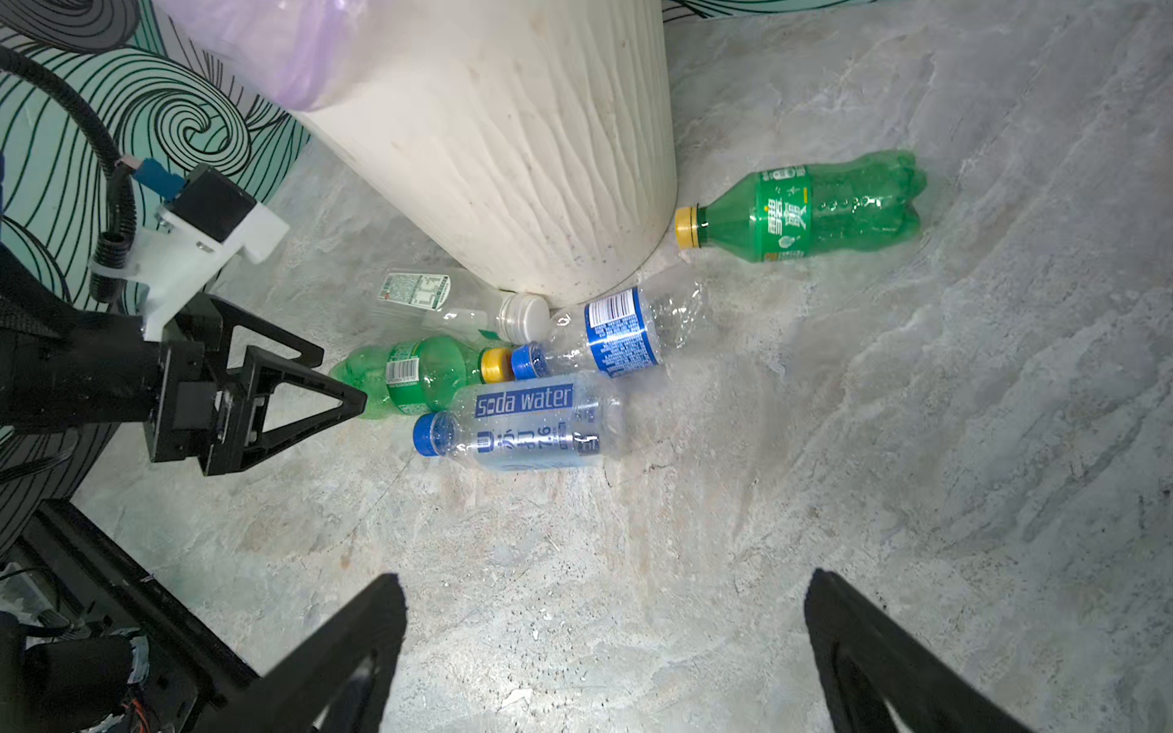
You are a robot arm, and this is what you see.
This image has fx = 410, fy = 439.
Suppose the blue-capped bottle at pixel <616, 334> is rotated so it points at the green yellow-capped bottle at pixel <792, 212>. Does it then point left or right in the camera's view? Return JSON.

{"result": "right"}

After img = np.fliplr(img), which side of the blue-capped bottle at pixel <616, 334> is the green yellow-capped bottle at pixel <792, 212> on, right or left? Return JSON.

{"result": "left"}

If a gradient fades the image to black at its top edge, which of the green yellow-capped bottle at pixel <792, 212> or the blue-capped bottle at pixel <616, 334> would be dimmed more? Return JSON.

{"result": "the green yellow-capped bottle"}

